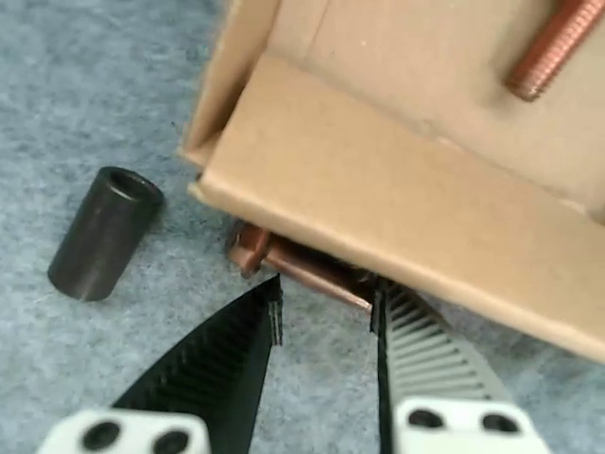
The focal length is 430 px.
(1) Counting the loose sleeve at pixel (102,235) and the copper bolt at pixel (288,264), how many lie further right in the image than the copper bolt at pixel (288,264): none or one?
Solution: none
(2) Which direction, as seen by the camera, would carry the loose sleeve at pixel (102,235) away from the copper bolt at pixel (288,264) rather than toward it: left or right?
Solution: left
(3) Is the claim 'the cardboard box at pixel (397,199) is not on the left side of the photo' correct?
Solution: yes
